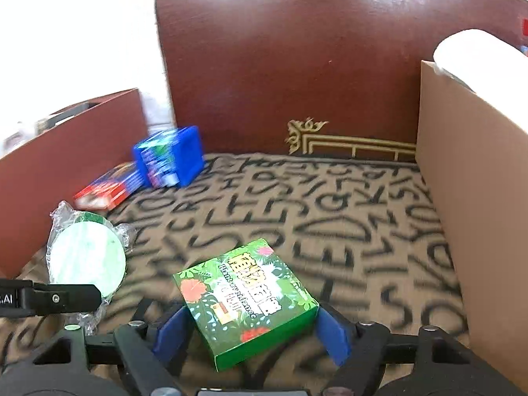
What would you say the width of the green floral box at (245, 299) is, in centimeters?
Probably around 5.2 cm.
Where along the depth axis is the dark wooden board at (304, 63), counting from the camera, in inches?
11.0 in, roughly.
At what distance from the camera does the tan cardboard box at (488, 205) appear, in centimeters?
The depth is 12.4 cm.
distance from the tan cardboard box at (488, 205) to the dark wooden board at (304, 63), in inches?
Around 9.7 in, point to point.
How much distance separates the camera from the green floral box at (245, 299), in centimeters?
I'd say 13.3 cm.
